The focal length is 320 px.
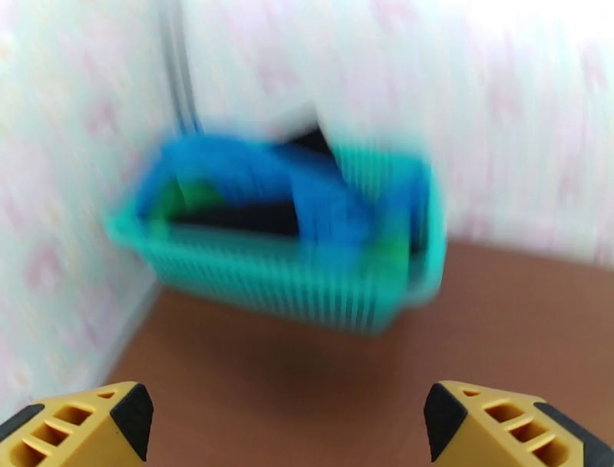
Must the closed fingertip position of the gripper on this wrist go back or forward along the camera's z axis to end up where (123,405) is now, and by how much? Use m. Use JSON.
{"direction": "back", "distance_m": 0.018}

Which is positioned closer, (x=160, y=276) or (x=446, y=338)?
(x=446, y=338)

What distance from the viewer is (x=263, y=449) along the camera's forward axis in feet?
0.747

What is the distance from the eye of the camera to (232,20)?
1.185ft

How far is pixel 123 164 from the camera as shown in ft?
1.214

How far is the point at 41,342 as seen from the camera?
10.13 inches

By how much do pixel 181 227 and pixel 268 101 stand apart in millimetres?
225

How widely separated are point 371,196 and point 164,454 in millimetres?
398

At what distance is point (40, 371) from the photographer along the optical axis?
24.9cm

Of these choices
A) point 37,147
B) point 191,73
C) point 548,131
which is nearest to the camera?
point 37,147

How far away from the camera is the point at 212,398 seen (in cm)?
26.7

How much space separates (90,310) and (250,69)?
389 mm

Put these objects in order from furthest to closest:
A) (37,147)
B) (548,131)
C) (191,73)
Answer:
(191,73), (548,131), (37,147)

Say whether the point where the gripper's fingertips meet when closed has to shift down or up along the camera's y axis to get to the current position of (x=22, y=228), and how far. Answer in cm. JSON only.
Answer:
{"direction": "up", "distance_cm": 6.2}

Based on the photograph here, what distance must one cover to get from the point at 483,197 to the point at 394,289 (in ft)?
1.012

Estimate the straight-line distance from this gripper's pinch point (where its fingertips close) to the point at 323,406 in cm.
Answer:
19.3

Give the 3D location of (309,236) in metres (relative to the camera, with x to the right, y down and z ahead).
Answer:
(0.018, -0.006, 0.341)

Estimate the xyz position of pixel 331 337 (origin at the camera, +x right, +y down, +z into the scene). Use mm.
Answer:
(39, 94, 311)

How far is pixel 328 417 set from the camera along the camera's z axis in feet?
0.813

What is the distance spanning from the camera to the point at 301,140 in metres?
0.423

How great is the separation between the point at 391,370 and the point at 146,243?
0.848 feet

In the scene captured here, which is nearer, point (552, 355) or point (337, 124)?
point (552, 355)

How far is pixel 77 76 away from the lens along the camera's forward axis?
262 mm

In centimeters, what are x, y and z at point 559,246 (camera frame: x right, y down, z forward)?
(42.4, 0.6, 37.3)

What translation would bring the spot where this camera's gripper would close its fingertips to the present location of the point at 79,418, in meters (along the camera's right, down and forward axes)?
(-0.065, 0.003, -0.024)

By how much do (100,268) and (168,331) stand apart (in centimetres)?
12.7

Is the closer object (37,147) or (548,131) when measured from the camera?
(37,147)
